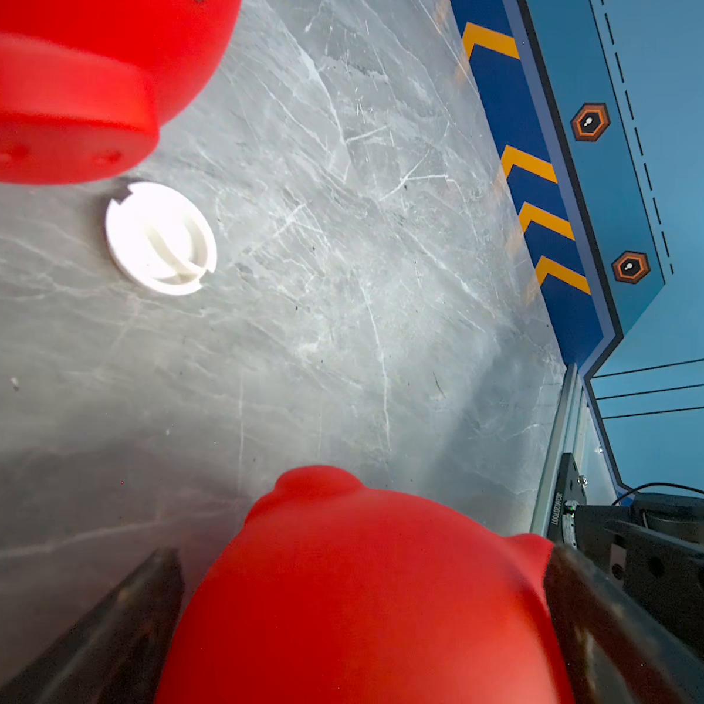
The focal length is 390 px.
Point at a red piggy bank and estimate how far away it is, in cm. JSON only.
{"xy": [361, 597], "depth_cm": 7.4}
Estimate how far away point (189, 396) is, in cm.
13.6
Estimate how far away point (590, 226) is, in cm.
58.0
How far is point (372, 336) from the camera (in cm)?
22.5
